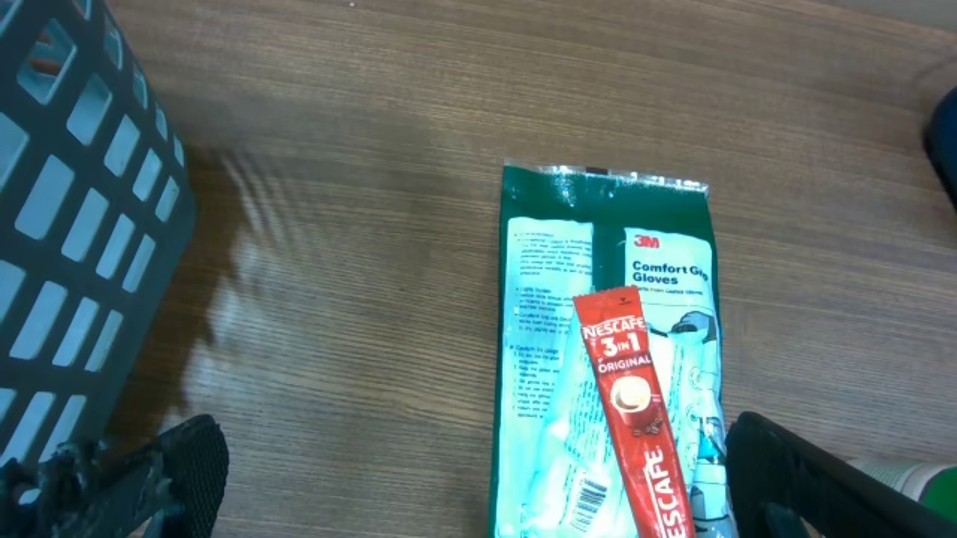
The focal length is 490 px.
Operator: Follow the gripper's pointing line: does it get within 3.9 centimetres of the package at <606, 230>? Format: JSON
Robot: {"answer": false}
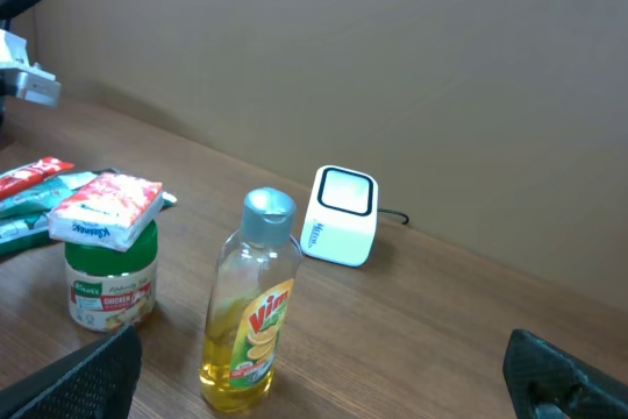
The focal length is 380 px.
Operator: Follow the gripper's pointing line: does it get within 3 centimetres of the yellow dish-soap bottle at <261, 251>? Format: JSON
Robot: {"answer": false}
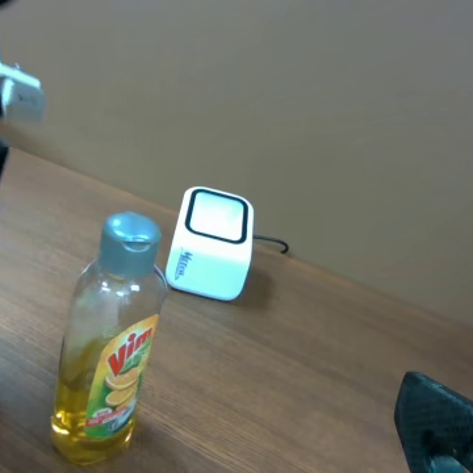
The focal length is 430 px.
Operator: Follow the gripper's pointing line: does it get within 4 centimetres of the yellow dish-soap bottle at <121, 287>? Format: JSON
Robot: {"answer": false}
